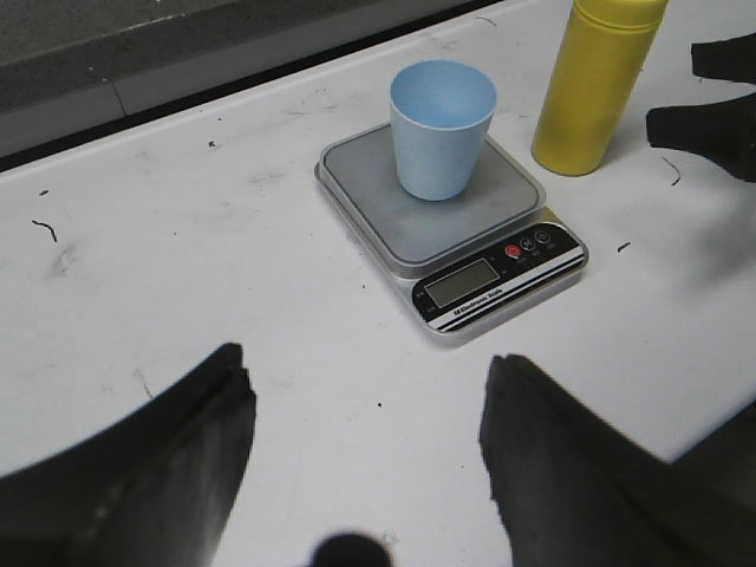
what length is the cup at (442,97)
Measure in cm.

Probably 10.1 cm.

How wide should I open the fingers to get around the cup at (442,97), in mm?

I'd say 65 mm.

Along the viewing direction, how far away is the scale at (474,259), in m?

It's 0.435 m away.

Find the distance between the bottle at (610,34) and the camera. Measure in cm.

Its depth is about 41.3 cm.

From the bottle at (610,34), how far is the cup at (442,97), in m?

Roughly 0.124 m.

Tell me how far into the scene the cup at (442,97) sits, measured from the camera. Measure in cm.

Approximately 43.7 cm.

